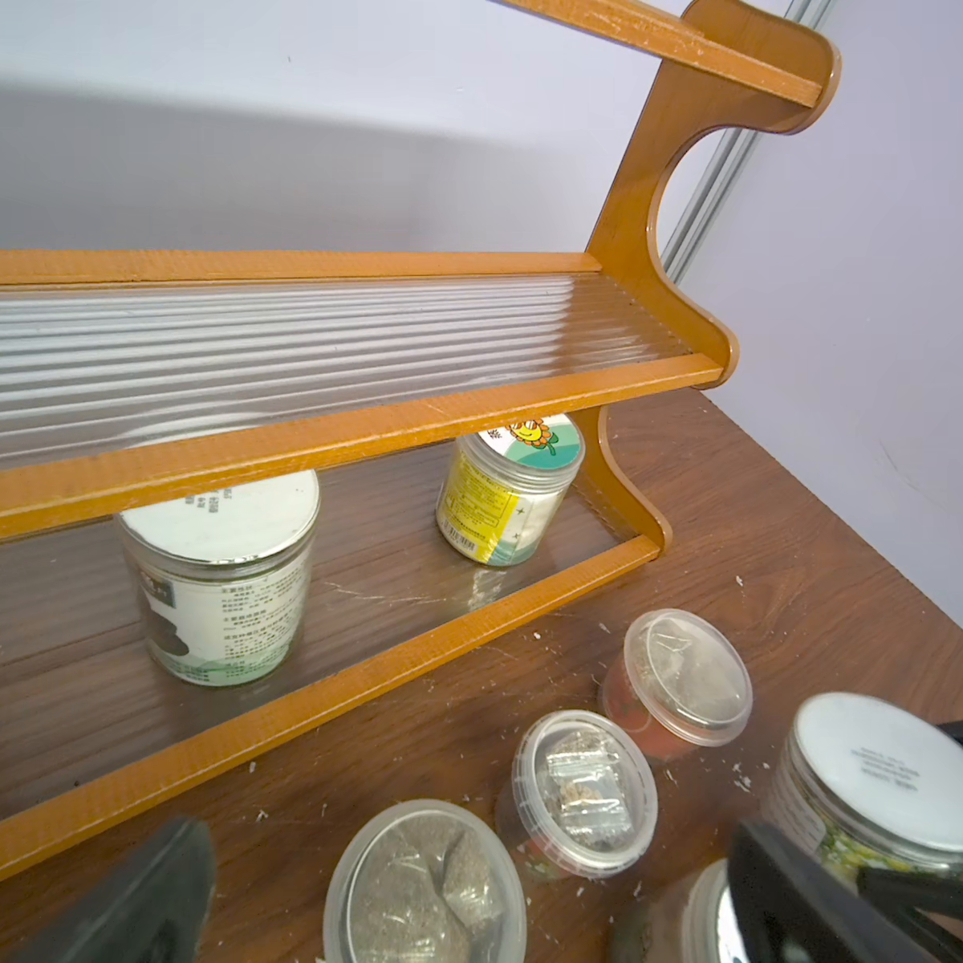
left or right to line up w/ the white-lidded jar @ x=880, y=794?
Confirmed: right.
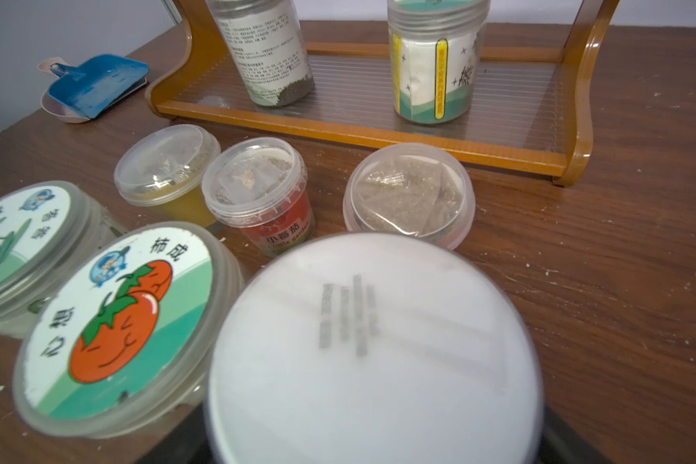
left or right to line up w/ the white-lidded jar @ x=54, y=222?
Confirmed: left.
